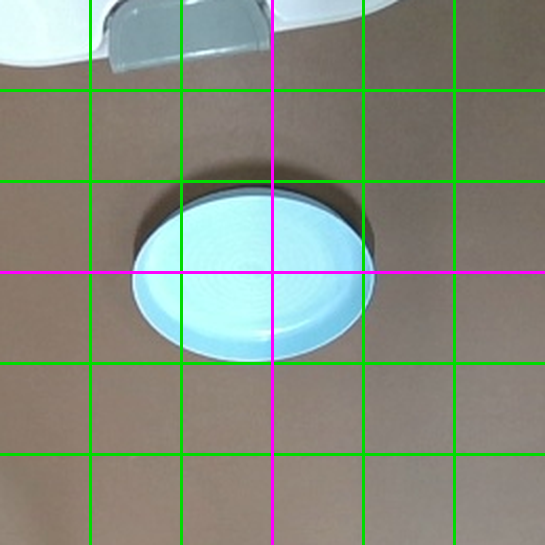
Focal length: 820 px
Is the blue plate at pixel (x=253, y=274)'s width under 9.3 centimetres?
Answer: nope
